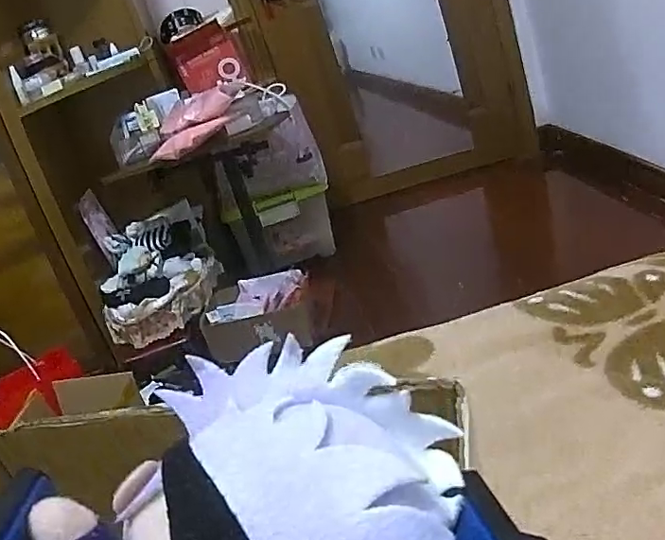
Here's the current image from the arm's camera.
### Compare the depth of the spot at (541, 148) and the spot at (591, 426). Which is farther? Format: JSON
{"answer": "spot at (541, 148)"}

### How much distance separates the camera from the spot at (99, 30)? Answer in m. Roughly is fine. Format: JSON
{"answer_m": 1.3}

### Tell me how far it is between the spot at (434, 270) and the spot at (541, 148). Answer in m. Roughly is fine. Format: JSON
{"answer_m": 0.9}

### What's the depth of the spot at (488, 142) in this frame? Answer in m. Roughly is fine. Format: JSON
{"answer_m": 2.0}

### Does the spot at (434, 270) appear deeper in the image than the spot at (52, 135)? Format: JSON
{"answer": true}

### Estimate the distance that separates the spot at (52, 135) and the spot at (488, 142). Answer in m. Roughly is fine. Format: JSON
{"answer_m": 1.5}

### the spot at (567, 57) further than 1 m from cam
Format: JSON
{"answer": true}

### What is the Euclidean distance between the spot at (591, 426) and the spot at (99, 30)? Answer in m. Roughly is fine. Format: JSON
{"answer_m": 1.5}

